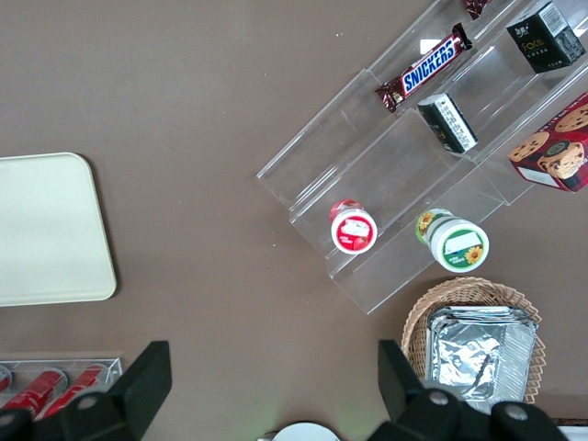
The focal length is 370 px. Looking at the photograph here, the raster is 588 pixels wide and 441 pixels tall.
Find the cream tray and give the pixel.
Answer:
(46,231)

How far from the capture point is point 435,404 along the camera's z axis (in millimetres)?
97

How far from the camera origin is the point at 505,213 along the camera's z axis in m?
0.60

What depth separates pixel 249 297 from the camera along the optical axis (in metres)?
0.65

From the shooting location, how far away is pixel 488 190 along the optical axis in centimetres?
51.5

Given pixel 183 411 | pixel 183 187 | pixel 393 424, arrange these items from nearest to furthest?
pixel 393 424 < pixel 183 187 < pixel 183 411

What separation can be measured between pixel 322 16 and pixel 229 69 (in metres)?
0.15

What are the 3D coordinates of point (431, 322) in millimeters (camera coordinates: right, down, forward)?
(218, 173, 606)

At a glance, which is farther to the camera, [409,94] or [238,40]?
[238,40]

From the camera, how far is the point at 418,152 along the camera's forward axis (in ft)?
1.89

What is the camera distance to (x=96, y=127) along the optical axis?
1.907ft

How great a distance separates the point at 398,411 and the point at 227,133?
523 millimetres

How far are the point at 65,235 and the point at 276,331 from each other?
1.316ft

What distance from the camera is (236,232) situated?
2.025 ft

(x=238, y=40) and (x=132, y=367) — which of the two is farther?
(x=238, y=40)

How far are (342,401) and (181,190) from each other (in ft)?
1.60

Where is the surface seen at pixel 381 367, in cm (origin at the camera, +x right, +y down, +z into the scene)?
(3.0, 5.5, 13.3)

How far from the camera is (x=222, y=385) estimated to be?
697 mm
